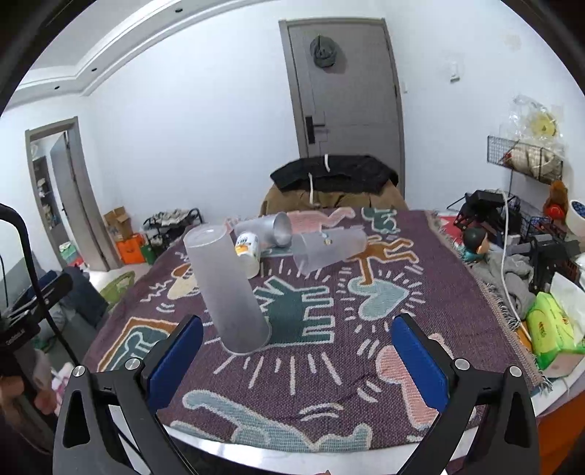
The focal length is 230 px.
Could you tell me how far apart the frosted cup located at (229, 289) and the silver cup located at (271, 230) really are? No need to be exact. Approx. 0.3 metres.
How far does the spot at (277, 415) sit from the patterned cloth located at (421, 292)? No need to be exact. Approx. 0.3 metres.
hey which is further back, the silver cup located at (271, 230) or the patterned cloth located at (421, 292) The silver cup.
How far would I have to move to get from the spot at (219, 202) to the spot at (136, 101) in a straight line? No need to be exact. Approx. 1.5 metres.
